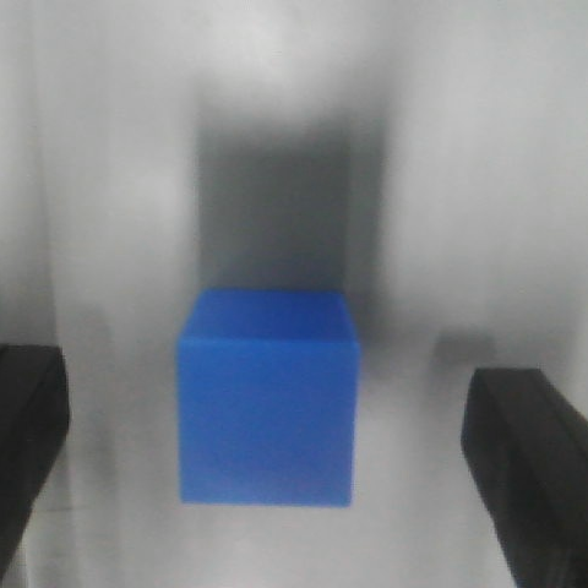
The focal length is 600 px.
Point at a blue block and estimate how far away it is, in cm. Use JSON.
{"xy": [267, 358], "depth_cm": 11.9}
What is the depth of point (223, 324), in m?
0.127
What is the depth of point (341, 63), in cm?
12.8
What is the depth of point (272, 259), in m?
0.141
